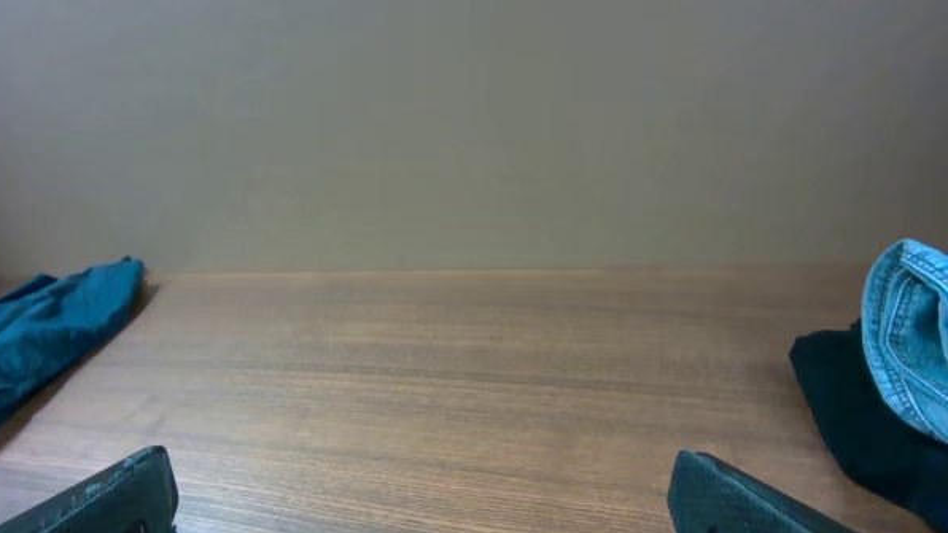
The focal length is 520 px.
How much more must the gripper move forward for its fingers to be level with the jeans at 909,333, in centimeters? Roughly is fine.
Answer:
About 18 centimeters along the axis.
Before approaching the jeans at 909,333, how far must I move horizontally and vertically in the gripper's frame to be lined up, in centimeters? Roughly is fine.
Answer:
It's 27 centimeters to the right and 7 centimeters down.
